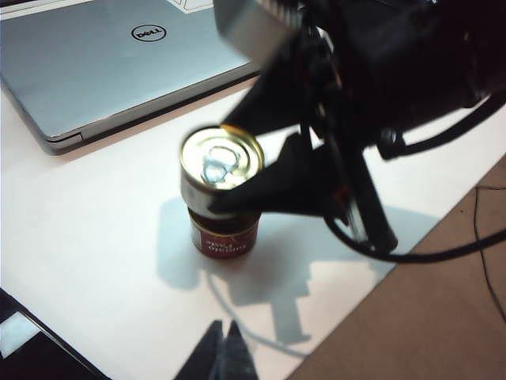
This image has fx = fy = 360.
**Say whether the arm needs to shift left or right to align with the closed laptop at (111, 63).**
left

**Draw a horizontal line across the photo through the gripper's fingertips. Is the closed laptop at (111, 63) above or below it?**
above

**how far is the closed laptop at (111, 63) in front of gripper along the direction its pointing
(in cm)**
32.4

